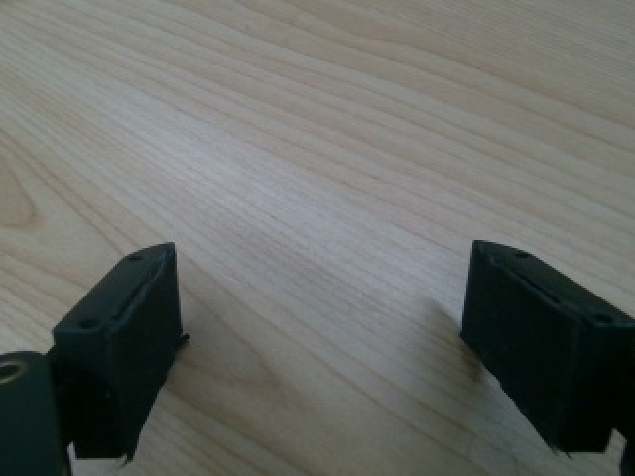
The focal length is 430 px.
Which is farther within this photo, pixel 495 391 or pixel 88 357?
pixel 495 391

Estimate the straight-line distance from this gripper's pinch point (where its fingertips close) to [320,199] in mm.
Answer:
22

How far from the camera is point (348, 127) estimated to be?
14.0 centimetres

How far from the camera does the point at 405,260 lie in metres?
0.118

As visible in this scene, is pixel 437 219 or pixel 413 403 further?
pixel 437 219

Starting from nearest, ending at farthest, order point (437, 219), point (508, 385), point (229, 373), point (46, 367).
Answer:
point (46, 367) < point (508, 385) < point (229, 373) < point (437, 219)

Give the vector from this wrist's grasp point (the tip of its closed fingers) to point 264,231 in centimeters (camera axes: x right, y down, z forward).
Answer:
(-1.5, -0.8, 0.6)

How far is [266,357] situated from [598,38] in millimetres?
174

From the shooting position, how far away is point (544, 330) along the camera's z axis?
0.070 meters

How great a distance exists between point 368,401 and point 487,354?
0.029 metres

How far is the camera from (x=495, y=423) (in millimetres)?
100

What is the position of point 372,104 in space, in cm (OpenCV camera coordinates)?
(1.8, -4.5, 14.6)

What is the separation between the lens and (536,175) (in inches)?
5.37

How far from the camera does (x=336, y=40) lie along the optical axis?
0.161 m

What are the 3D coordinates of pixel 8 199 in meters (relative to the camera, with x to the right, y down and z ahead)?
(-0.088, -0.011, 0.117)

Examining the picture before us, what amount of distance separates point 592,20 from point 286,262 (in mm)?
162

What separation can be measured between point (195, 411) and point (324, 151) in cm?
8.2

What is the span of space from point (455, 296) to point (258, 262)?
5.2 cm

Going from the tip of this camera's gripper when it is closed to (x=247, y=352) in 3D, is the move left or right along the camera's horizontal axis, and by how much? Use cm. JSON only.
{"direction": "left", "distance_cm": 1.8}

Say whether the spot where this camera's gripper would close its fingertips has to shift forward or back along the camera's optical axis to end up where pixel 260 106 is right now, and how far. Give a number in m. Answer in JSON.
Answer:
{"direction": "forward", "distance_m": 0.029}

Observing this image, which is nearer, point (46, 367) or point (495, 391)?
point (46, 367)

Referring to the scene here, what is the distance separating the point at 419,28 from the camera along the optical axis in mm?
168

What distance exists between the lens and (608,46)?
0.170 m

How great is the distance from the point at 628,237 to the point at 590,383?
8.2cm

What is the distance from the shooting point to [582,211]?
0.430 feet

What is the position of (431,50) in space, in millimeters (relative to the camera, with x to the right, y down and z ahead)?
(42, -69, 162)

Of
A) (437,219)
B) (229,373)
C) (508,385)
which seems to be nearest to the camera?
(508,385)
